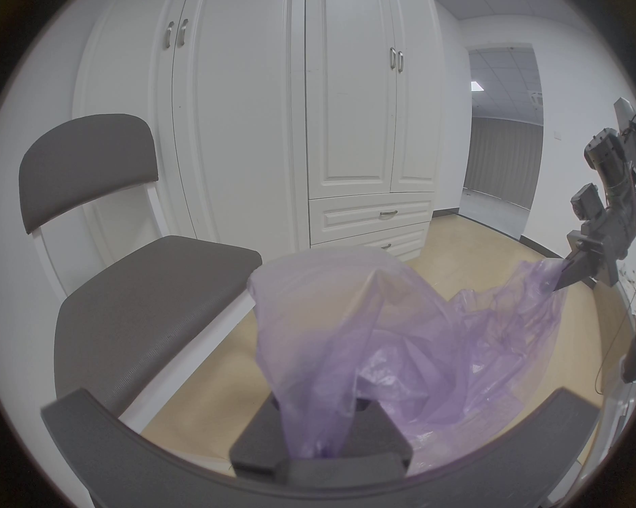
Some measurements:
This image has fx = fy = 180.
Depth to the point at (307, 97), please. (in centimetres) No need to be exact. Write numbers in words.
Forty-four centimetres.
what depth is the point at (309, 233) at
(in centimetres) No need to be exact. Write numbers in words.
Sixty-seven centimetres.
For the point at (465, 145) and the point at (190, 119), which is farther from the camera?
The point at (465, 145).
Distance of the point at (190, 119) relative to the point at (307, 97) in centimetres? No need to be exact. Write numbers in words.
Thirty-six centimetres.
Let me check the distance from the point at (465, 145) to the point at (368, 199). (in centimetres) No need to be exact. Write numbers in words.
Two hundred twenty centimetres.
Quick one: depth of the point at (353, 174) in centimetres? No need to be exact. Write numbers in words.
Sixty-three centimetres.
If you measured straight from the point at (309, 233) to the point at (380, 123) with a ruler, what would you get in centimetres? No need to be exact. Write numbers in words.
Fifty-three centimetres.
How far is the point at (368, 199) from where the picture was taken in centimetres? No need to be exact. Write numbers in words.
Seventy centimetres.
